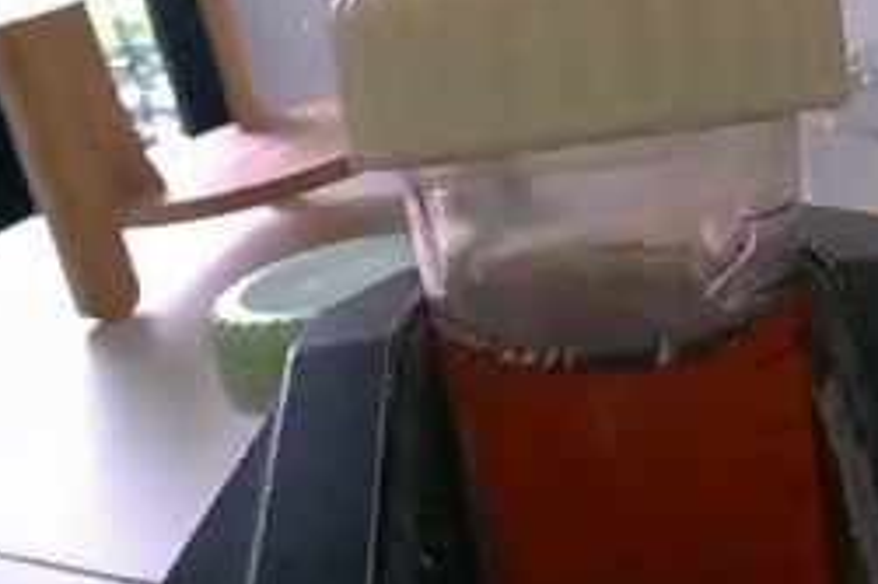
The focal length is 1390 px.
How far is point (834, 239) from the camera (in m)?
0.088
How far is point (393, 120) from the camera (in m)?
0.077
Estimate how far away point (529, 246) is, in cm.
8.0
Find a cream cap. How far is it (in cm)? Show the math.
Pixel: (680, 26)
Edges: (341, 70), (837, 5)
Span in pixels = sqrt((837 - 341)^2 + (70 - 5)^2) = 500 px
Real span: about 2.8 cm
Depth = focal length * real span / span in pixels = 1390 * 2.8 / 500 = 7.8 cm
